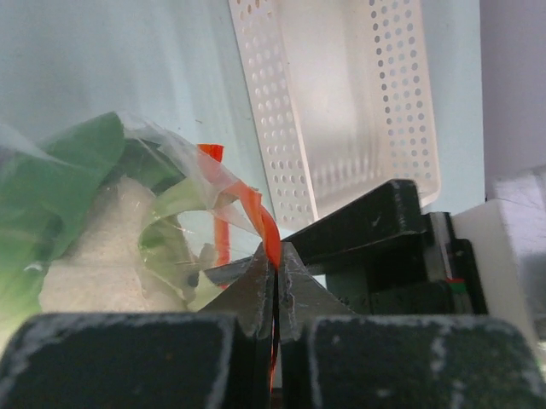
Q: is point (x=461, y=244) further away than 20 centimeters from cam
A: Nope.
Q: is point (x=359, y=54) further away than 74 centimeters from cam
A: Nope.
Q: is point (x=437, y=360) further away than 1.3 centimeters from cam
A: Yep.
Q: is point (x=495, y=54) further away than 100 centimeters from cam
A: Nope.
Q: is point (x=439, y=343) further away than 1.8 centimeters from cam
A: Yep.
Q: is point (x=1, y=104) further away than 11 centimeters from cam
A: Yep.
